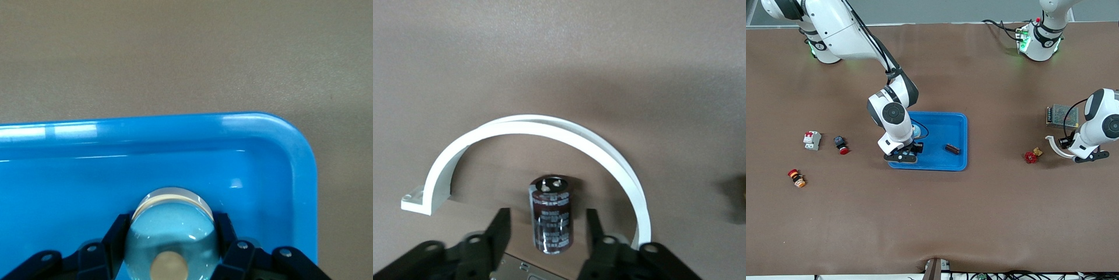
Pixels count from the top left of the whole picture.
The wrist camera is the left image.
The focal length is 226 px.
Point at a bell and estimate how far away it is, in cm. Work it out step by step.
Position in the image: (172, 234)
Endpoints: (128, 233), (216, 233)
Size in pixels = 216 - 128 = 88 px
True size: about 5.2 cm
Depth = focal length * true size / size in pixels = 226 * 5.2 / 88 = 13.4 cm
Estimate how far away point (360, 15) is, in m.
0.146
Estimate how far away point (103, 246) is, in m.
0.114
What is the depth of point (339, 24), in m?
0.147
